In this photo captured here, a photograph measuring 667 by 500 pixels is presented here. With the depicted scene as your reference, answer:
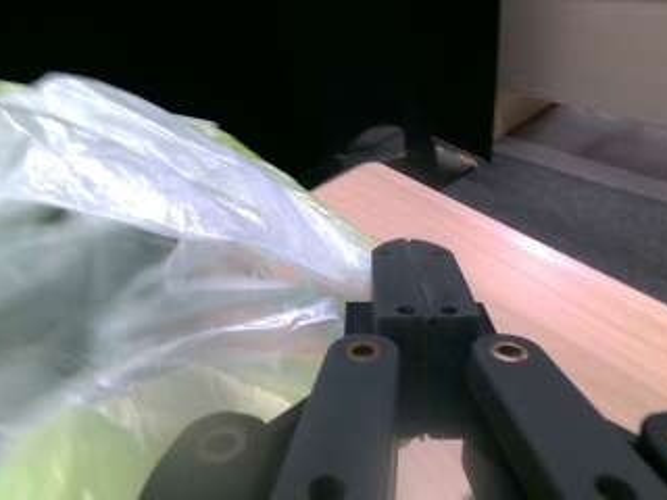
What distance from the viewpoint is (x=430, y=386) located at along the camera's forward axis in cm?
8.0

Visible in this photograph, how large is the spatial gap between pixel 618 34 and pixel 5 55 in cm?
158.7

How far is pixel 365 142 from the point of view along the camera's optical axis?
193.0cm

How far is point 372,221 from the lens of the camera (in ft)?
1.863

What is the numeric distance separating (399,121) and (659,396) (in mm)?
1608

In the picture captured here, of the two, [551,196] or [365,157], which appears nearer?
[551,196]

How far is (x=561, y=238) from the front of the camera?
1361 millimetres

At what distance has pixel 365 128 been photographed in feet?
5.944

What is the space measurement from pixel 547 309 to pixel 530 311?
15 millimetres

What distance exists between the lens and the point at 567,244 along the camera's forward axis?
1.334 meters

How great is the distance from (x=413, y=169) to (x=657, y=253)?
3.006 feet

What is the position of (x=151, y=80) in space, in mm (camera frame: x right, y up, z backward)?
(-493, 463, -1265)

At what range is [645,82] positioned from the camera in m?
1.268

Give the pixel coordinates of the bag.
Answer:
(84,228)

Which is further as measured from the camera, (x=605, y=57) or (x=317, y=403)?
(x=605, y=57)

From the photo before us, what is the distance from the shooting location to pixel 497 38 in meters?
1.220

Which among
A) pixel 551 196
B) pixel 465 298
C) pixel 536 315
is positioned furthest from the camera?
pixel 551 196

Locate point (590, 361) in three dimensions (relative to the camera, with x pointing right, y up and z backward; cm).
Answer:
(20.9, -9.1, -35.1)
